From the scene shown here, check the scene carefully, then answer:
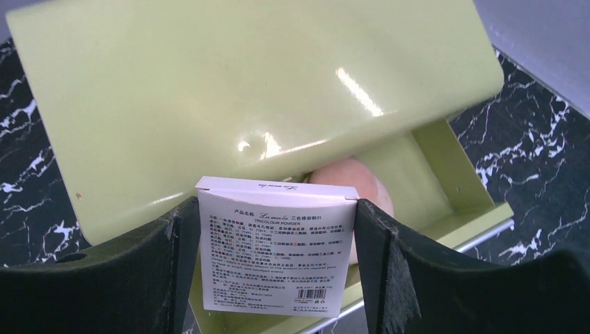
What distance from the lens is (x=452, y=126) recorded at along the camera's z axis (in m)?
0.386

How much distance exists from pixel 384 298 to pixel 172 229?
0.246ft

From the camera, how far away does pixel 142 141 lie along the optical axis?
16.6 centimetres

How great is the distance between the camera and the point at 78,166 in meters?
0.161

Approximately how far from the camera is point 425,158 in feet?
0.934

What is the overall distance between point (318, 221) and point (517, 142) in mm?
375

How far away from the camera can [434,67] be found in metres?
0.194

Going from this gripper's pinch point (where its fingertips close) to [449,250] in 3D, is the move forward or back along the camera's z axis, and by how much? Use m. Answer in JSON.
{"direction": "back", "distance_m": 0.070}

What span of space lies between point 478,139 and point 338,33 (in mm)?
288

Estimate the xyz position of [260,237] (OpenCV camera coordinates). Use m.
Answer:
(-0.016, 0.031, 0.139)

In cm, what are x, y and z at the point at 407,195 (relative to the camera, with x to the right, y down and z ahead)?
(10.3, 2.3, 27.6)

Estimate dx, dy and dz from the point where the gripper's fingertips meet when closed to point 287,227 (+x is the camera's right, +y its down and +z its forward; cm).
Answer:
(0.4, 0.8, -1.2)

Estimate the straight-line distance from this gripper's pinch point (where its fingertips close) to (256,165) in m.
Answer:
0.036

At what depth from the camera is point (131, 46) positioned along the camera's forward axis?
170 millimetres

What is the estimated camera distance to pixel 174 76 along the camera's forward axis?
0.172m

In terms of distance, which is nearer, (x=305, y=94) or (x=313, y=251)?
(x=313, y=251)

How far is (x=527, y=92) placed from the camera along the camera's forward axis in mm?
403

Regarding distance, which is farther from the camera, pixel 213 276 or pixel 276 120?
pixel 276 120

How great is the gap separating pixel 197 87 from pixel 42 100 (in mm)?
82

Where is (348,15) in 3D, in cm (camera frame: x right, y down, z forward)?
(3.3, -9.7, 18.9)

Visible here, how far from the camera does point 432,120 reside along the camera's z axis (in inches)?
7.88

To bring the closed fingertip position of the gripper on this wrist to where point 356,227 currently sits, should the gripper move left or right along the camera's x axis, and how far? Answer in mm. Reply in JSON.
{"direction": "right", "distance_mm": 36}

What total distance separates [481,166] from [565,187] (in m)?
0.108

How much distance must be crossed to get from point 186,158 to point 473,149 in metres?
0.356

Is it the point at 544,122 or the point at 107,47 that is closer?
the point at 107,47

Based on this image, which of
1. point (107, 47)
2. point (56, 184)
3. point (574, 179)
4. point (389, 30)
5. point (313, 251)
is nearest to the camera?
point (313, 251)

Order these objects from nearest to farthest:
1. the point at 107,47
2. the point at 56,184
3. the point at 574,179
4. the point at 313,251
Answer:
the point at 313,251
the point at 107,47
the point at 56,184
the point at 574,179
